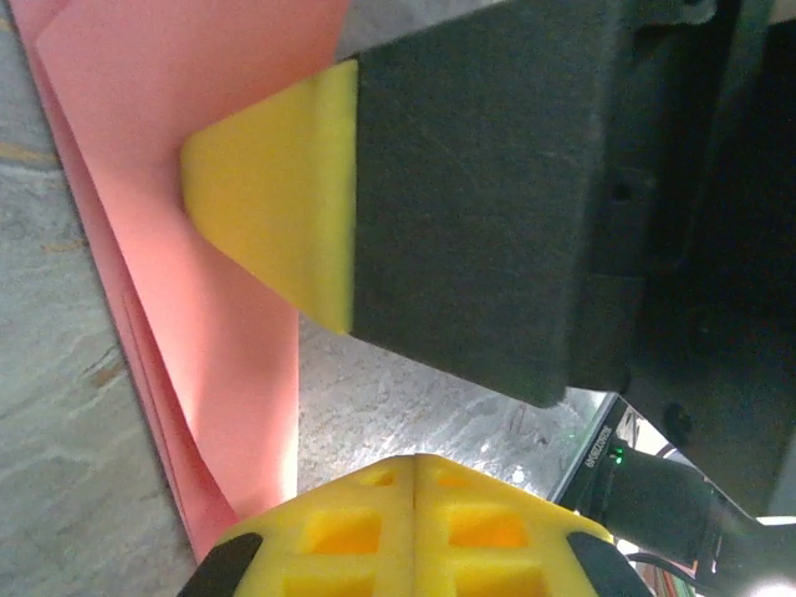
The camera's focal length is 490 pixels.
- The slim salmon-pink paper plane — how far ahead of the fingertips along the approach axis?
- 1.5 cm
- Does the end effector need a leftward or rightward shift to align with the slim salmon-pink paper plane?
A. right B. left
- B. left
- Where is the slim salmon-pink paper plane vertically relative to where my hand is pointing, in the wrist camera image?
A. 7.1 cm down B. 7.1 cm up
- B. 7.1 cm up
